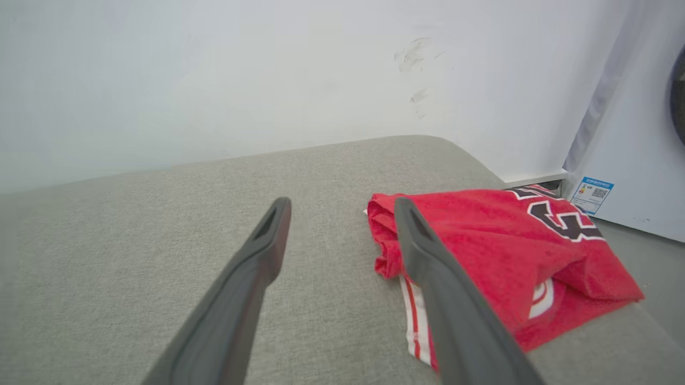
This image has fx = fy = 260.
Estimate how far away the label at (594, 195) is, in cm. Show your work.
Physical size: about 8.0 cm
Endpoints: (578, 186), (604, 201)
Size in the image = sqrt((604 - 578)^2 + (201 - 186)^2) = 30 px
Distance from the camera = focal length * physical size / size in the image = 260 * 8.0 / 30 = 69.3 cm
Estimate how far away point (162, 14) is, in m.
0.463
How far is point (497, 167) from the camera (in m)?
0.765
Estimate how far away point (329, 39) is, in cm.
52.5
